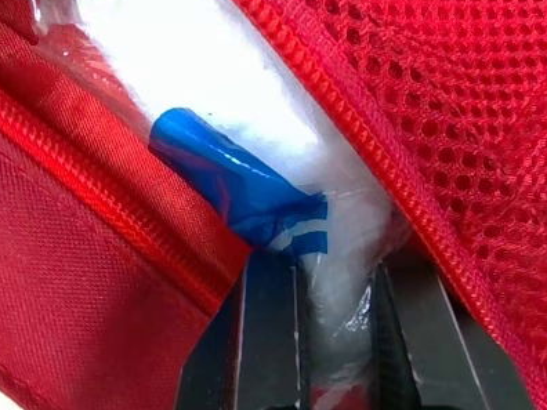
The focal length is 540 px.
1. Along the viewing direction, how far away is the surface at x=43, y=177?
roughly 9.2 cm
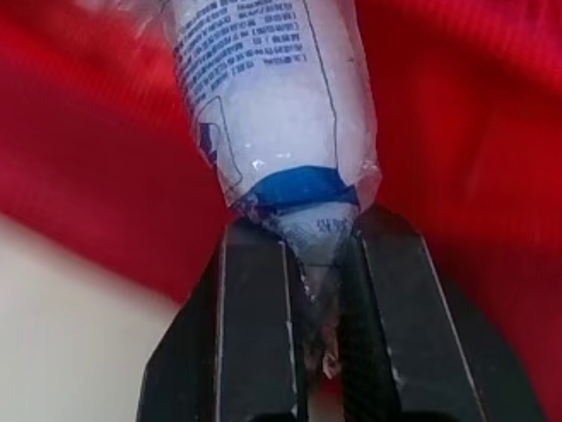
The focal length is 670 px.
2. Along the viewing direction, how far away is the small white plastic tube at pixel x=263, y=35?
roughly 8.9 cm
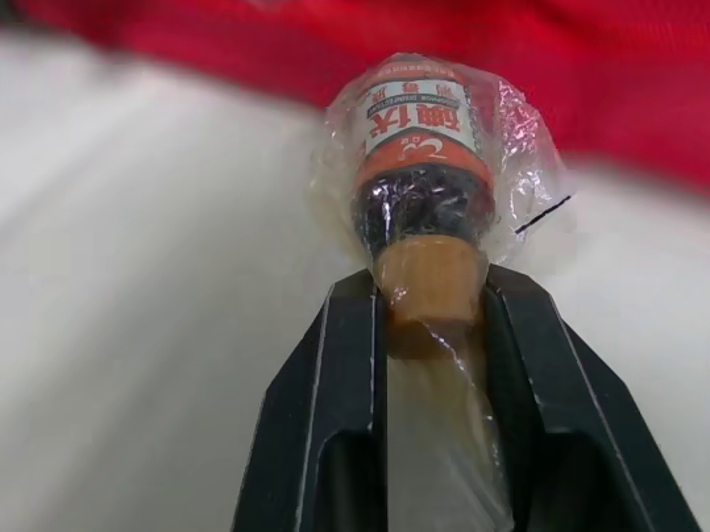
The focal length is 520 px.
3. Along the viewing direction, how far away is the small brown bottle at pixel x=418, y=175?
roughly 9.1 cm
